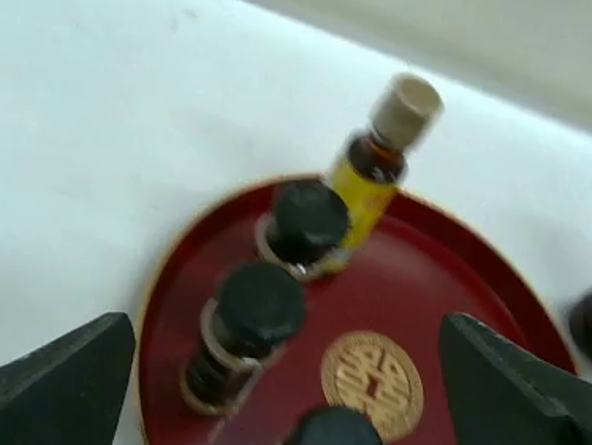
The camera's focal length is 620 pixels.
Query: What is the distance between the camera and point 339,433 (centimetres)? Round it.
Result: 24
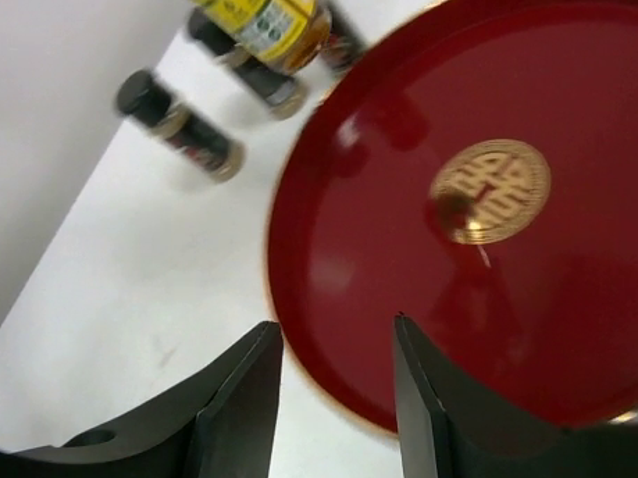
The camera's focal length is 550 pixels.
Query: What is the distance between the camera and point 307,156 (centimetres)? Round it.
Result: 41
